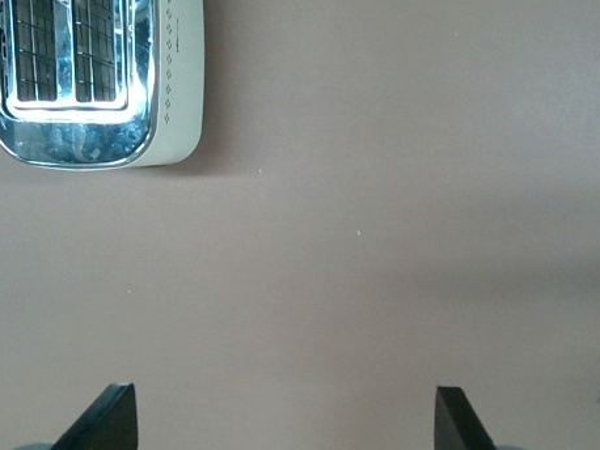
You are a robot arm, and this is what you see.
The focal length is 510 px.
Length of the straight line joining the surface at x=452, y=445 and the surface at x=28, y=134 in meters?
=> 0.455 meters
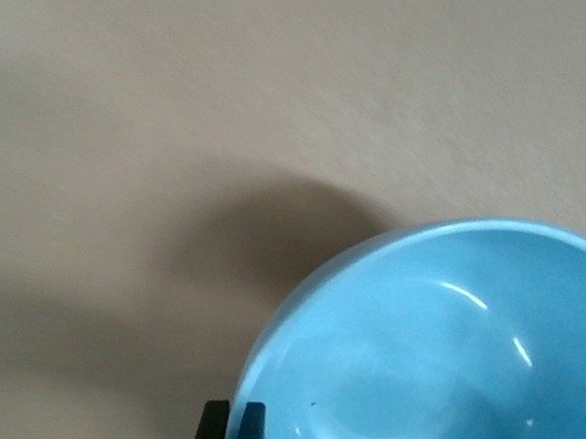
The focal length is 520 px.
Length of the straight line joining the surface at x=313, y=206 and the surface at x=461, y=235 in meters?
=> 0.051 meters
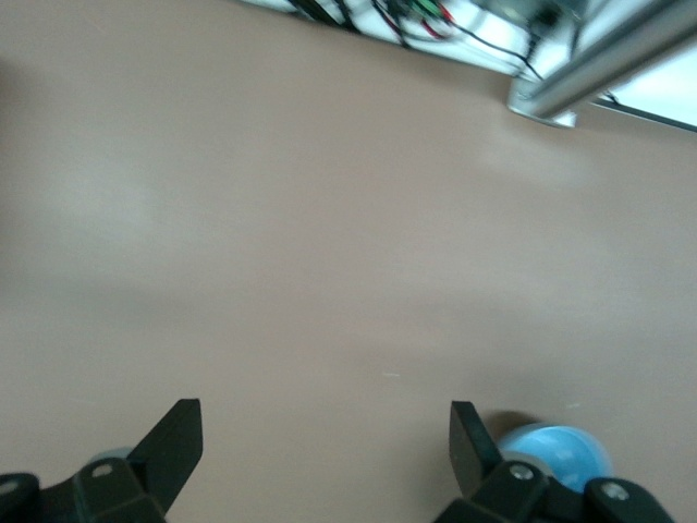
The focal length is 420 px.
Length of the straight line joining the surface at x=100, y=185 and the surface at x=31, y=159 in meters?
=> 0.074 meters
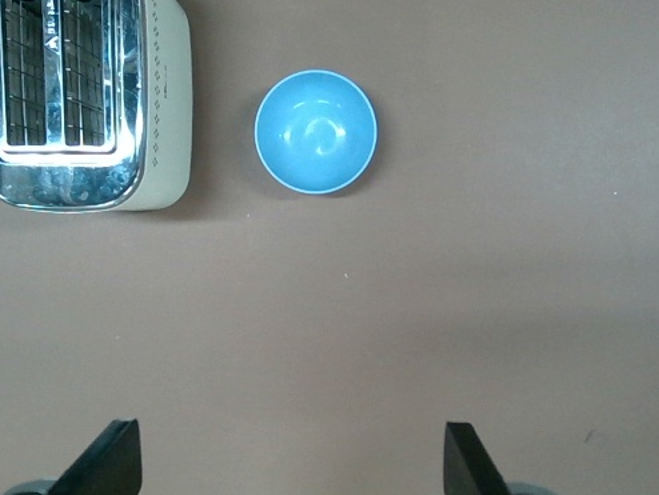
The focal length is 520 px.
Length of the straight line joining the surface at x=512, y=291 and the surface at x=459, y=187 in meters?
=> 0.143 meters
